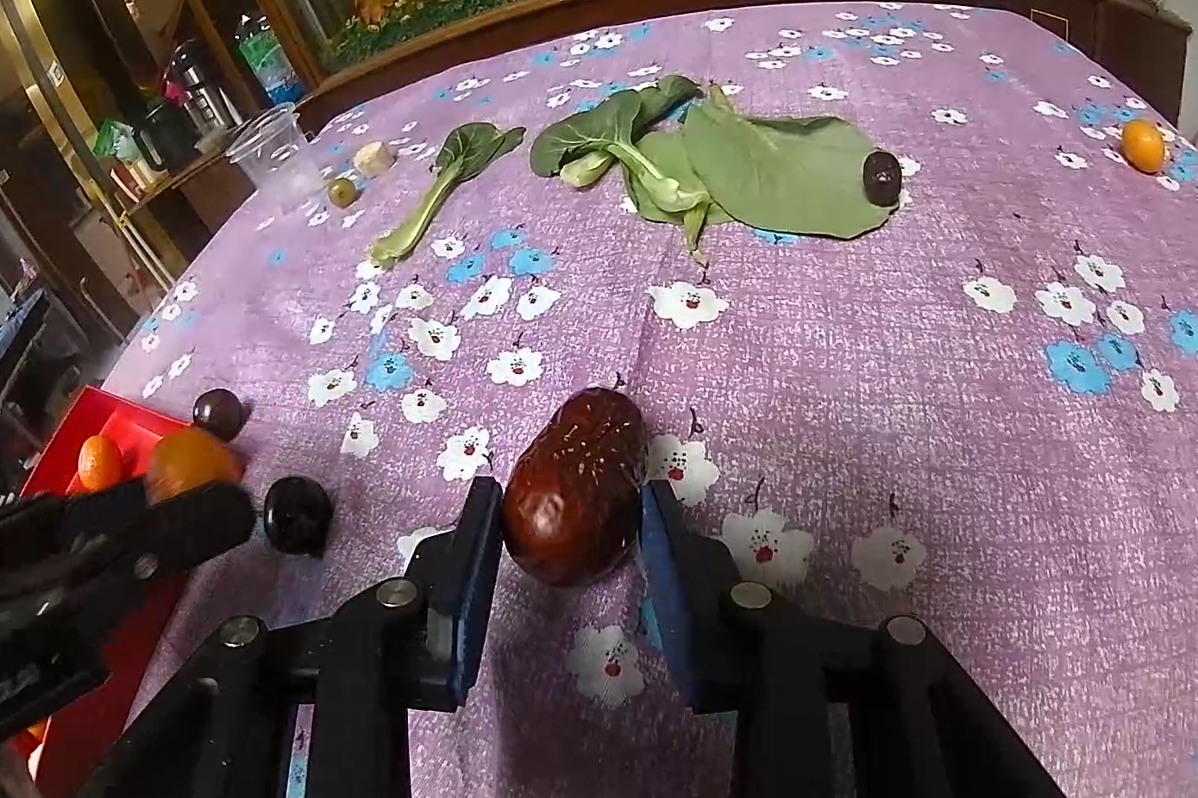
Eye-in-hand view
required jaw opening for the dark red date - 30 millimetres
depth order the dark plum vs the orange - farther - the dark plum
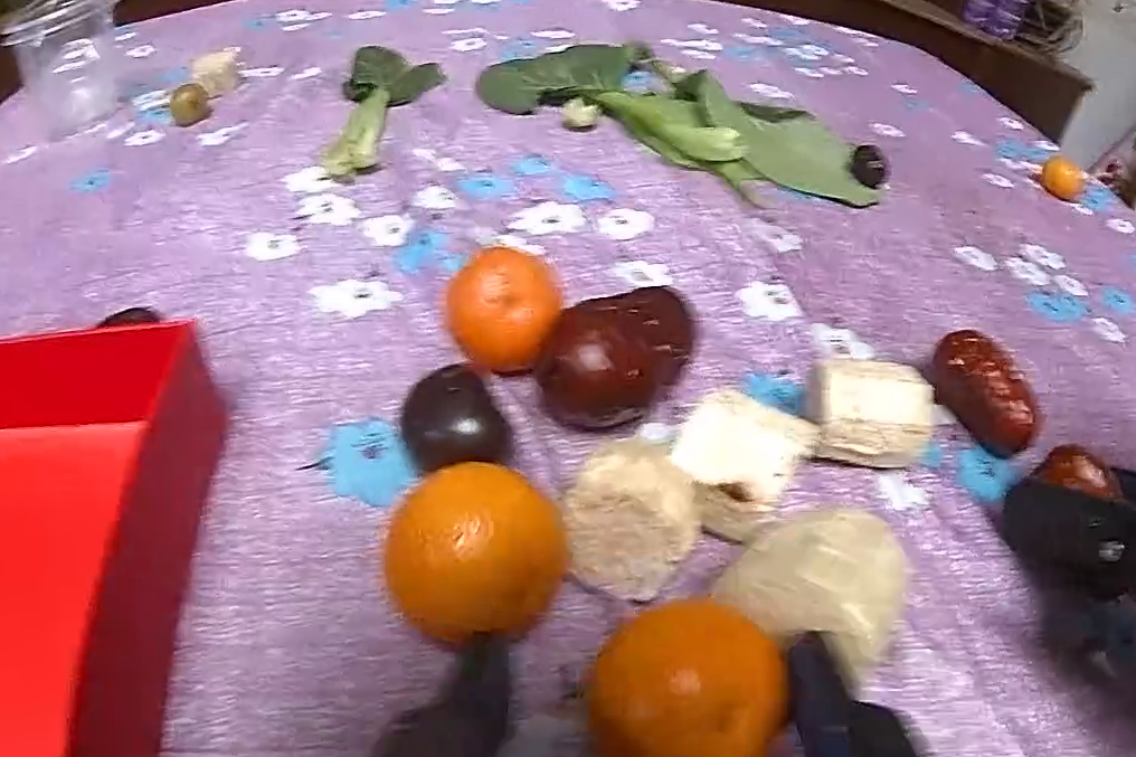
required jaw opening for the dark date - 30 millimetres
depth order the orange mandarin vs the dark date - farther - the dark date
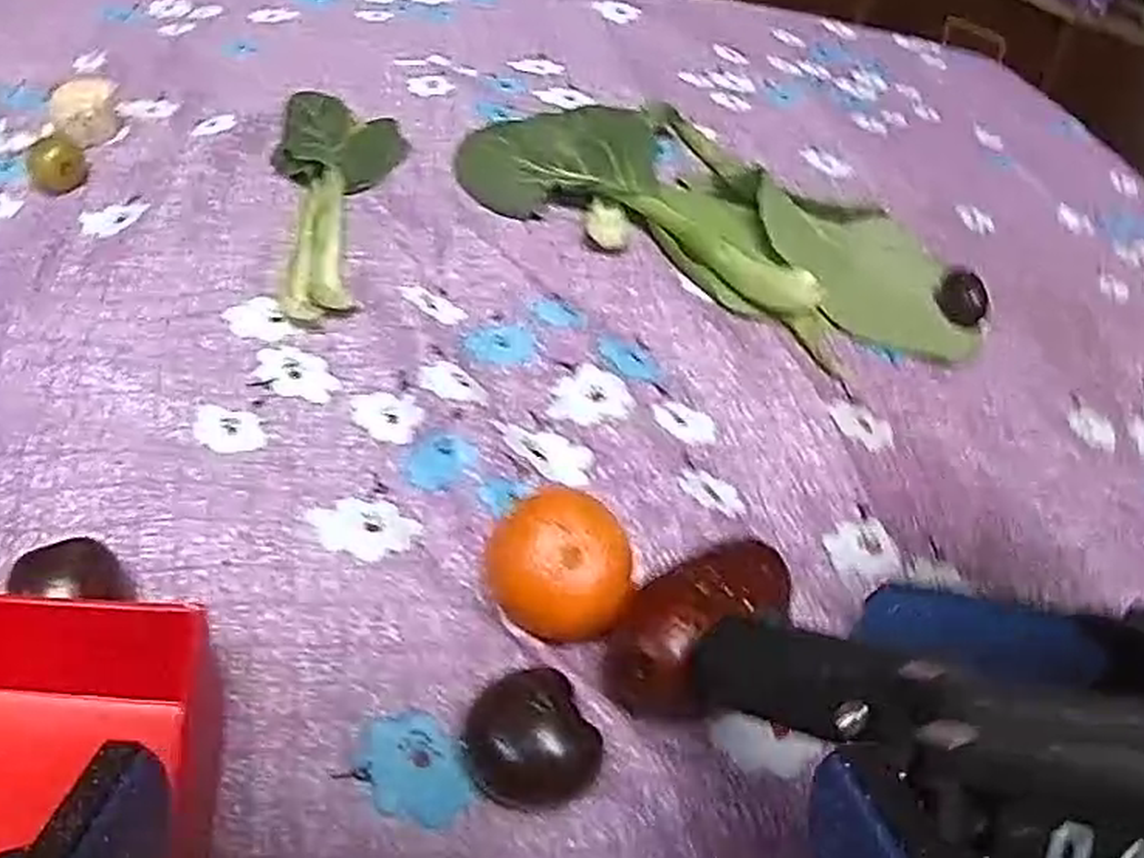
required jaw opening for the plum - 25 millimetres
